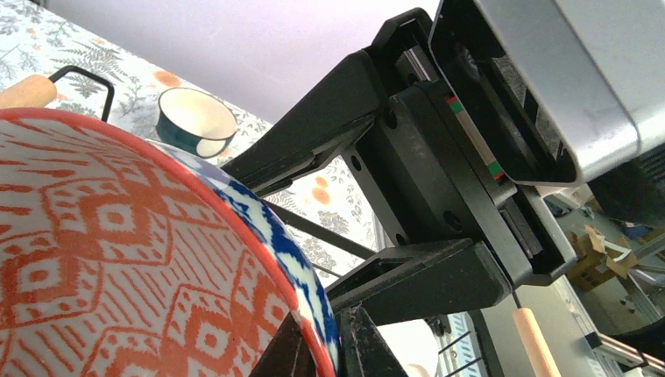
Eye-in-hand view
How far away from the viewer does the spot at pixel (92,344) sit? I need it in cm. About 12.1 cm
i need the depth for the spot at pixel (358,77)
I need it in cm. About 11.8 cm
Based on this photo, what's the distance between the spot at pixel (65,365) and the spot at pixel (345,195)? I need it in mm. About 608 mm
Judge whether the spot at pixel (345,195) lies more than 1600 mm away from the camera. No
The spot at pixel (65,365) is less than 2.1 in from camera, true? No
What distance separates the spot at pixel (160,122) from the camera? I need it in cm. About 49.7 cm
